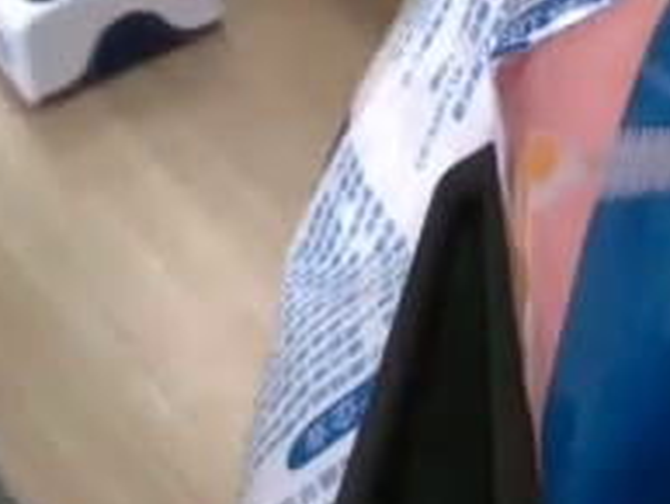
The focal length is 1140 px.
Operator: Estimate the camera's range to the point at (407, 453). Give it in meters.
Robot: The camera sees the point at (407, 453) at a depth of 0.084 m.
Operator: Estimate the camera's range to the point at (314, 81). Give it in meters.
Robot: The camera sees the point at (314, 81) at a depth of 0.561 m.
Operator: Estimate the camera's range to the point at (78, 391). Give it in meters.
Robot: The camera sees the point at (78, 391) at a depth of 0.457 m.
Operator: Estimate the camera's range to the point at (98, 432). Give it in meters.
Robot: The camera sees the point at (98, 432) at a depth of 0.445 m.
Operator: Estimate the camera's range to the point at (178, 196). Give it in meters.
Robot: The camera sees the point at (178, 196) at a depth of 0.518 m.
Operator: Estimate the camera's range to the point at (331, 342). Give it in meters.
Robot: The camera sees the point at (331, 342) at a depth of 0.130 m.
